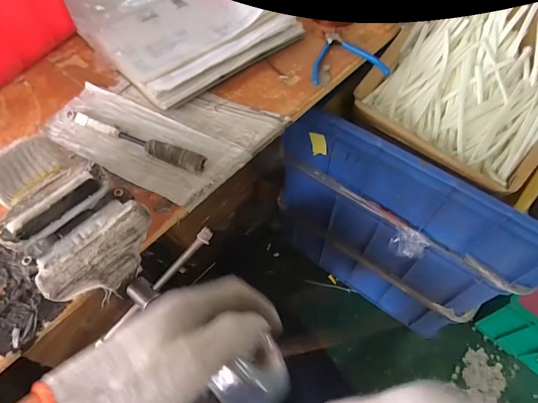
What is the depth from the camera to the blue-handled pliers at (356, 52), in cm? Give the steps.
Opposite edges: (311, 77), (389, 68)
Real size across the line of sight ≈ 13.5 cm
Apparent size = √((389 - 311)² + (77 - 68)²) = 79 px
Focal length ≈ 370 px
Distance from the camera = focal length × real size / apparent size = 370 × 13.5 / 79 = 63.2 cm
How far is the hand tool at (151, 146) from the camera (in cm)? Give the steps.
Opposite edges: (69, 119), (205, 165)
Real size across the line of sight ≈ 20.5 cm
Apparent size = √((205 - 69)² + (165 - 119)²) = 144 px
Distance from the camera = focal length × real size / apparent size = 370 × 20.5 / 144 = 52.7 cm
